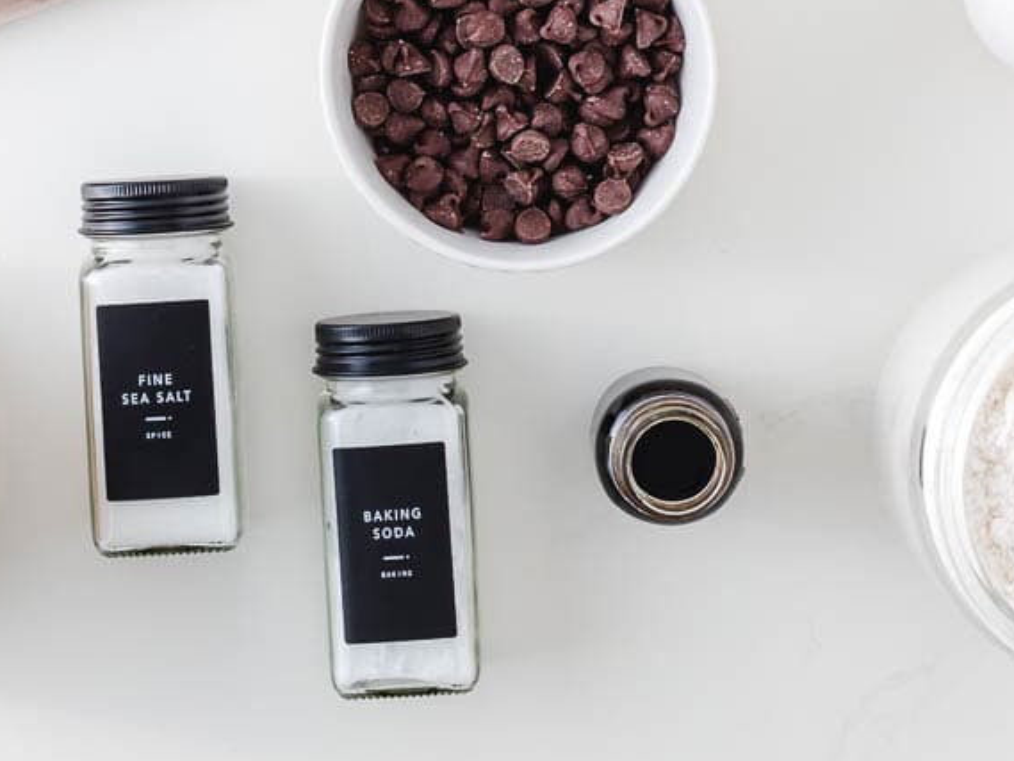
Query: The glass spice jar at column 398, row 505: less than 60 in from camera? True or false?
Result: True
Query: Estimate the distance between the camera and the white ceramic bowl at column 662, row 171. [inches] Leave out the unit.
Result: 22.3
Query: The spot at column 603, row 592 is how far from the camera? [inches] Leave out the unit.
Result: 24.1
